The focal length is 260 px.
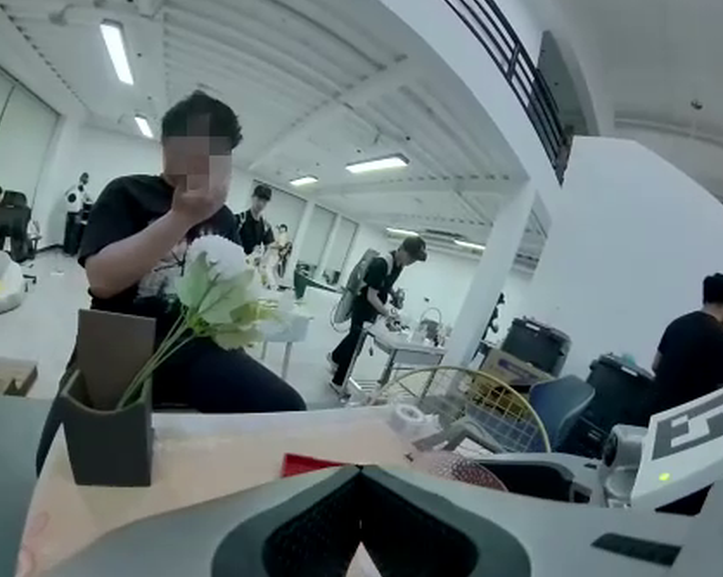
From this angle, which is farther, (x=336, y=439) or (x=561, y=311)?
(x=561, y=311)

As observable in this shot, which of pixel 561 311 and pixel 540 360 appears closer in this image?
pixel 540 360

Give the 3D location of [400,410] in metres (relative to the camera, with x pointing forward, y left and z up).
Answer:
(0.456, -0.076, -0.230)

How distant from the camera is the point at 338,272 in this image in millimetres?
5194

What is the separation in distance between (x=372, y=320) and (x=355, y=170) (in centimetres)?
218.9

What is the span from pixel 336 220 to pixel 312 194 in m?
0.66

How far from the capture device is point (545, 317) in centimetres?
235.6

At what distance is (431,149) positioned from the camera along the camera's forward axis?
2831mm

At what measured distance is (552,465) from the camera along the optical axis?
121mm

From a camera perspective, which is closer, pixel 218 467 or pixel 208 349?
pixel 218 467

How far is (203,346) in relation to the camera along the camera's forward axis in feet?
2.02

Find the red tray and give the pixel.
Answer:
[315,463]

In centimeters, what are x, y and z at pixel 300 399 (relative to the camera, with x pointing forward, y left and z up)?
(66.3, 17.2, -30.5)

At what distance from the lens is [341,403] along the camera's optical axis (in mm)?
2003

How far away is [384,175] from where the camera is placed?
12.961ft

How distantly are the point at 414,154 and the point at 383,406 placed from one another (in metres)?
3.25

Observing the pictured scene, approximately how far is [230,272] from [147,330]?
0.10m

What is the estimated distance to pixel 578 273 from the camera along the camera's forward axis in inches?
88.17
